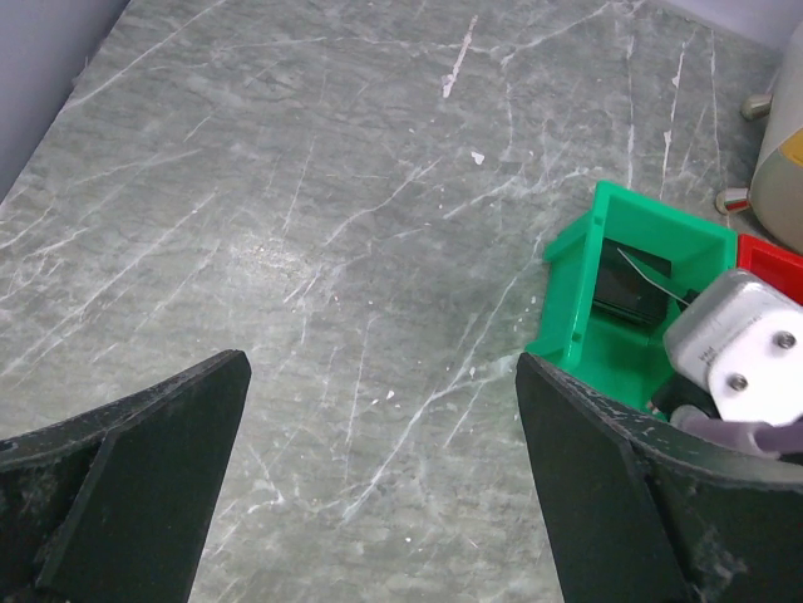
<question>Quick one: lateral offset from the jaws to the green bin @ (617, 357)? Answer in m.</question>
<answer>right 0.180 meters</answer>
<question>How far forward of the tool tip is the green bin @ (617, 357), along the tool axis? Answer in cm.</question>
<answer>15.3 centimeters</answer>
